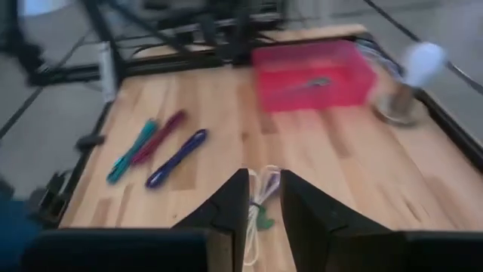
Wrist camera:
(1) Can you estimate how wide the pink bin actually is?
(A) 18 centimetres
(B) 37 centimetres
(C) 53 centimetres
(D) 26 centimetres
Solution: D
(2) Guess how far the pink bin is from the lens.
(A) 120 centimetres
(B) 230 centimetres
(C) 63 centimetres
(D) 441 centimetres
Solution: C
